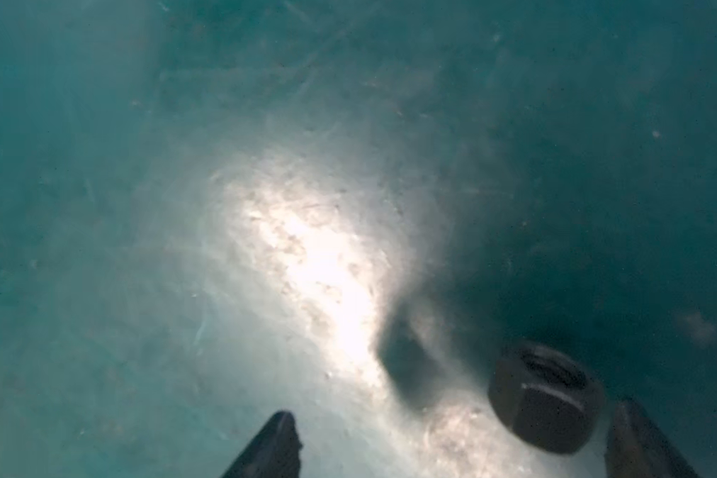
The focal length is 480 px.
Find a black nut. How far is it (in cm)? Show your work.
Position in the image: (544, 392)
Edge pixels: (525, 441), (563, 354)
Apparent size = √((563 − 525)² + (441 − 354)²) = 95 px
Physical size ≈ 1.9 cm
Depth = focal length × physical size / apparent size = 480 × 1.9 / 95 = 9.6 cm
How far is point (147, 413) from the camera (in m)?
0.134
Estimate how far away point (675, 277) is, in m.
0.106
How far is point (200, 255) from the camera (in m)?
0.129
